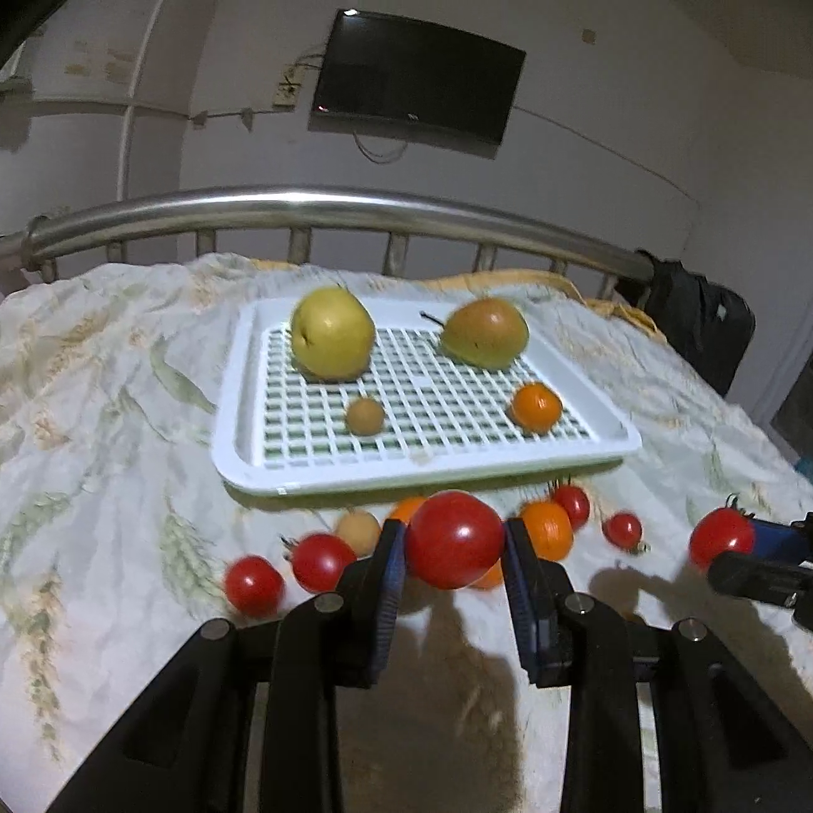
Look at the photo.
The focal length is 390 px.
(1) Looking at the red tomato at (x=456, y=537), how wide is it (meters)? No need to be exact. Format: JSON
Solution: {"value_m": 0.03}
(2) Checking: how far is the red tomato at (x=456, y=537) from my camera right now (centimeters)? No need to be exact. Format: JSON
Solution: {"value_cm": 11}
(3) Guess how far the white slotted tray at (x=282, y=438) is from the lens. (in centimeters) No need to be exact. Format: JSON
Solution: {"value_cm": 24}
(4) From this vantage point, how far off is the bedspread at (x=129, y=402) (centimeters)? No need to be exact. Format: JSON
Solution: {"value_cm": 22}
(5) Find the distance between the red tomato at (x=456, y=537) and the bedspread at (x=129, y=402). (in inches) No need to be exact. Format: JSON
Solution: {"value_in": 11}
